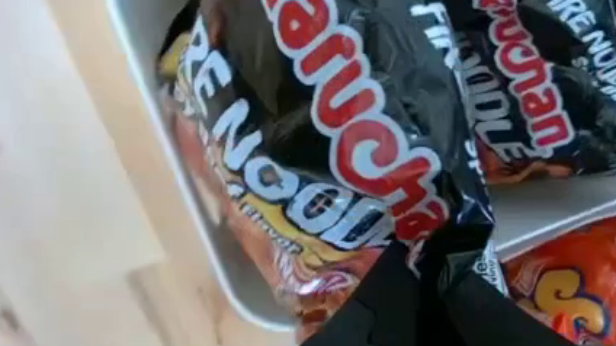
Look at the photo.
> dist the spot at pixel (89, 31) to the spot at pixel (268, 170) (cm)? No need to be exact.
~15 centimetres
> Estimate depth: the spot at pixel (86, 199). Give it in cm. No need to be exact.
Approximately 22 centimetres.
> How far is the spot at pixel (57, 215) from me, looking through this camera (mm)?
Looks like 224 millimetres.
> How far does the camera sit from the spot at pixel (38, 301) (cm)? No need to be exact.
Approximately 23 centimetres.
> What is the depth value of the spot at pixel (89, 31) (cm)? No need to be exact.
Close to 21 centimetres.
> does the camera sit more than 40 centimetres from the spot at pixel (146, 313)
no
